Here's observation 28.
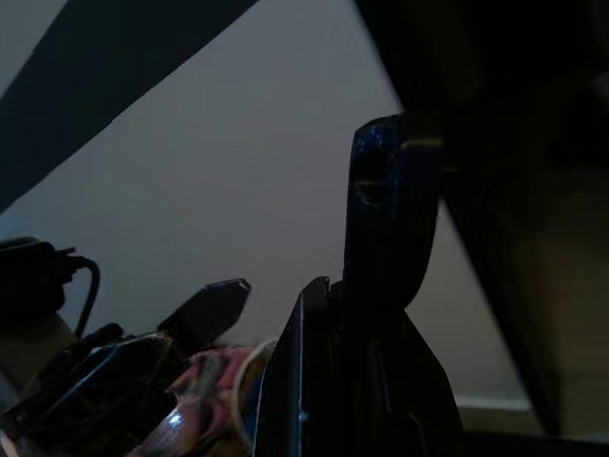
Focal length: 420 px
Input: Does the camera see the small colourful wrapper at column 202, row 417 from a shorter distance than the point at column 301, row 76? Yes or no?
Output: no
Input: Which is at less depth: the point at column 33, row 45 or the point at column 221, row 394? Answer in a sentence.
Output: Comparing how far the point at column 33, row 45 and the point at column 221, row 394 are from the camera, the nearer is the point at column 33, row 45.
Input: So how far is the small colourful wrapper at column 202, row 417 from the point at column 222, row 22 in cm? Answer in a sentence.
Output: The distance of the small colourful wrapper at column 202, row 417 from the point at column 222, row 22 is about 85.3 cm.
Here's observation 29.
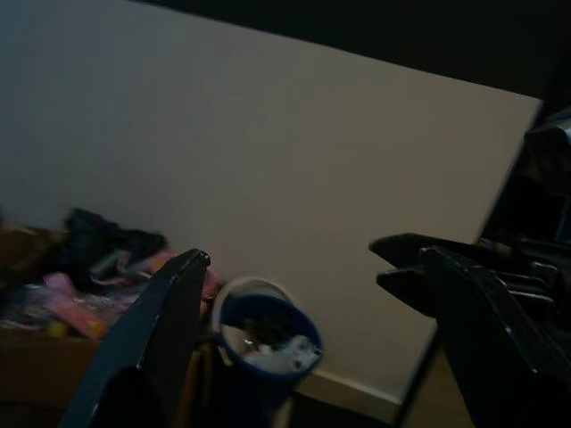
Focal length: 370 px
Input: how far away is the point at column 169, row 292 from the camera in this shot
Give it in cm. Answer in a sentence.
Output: Measured from the camera, the point at column 169, row 292 is 8.0 cm away.
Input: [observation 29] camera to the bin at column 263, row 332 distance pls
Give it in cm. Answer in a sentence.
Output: The camera is separated from the bin at column 263, row 332 by 98.6 cm.
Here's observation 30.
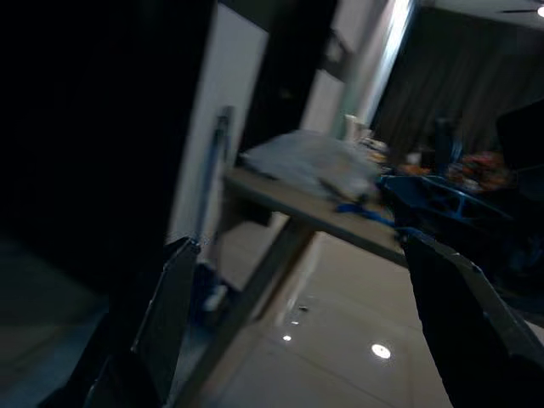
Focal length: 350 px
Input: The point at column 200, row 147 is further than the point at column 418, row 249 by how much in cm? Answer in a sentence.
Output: Relative to the point at column 418, row 249, the point at column 200, row 147 is further back by 92.3 cm.
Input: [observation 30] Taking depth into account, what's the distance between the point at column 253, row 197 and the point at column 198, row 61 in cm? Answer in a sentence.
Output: The actual distance between the point at column 253, row 197 and the point at column 198, row 61 is close to 45.0 cm.
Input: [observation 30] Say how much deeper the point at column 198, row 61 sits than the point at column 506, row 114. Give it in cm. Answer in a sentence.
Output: From the camera, the point at column 198, row 61 is more distant than the point at column 506, row 114 by 71.8 cm.
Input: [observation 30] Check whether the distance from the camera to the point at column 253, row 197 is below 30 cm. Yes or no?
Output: no
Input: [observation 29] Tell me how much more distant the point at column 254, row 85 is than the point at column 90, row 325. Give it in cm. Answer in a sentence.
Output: The point at column 254, row 85 is more remote from the camera than the point at column 90, row 325 by 13.9 cm.
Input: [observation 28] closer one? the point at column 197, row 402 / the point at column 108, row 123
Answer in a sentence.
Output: Of the two, the point at column 197, row 402 and the point at column 108, row 123, the one nearest the camera is the point at column 108, row 123.
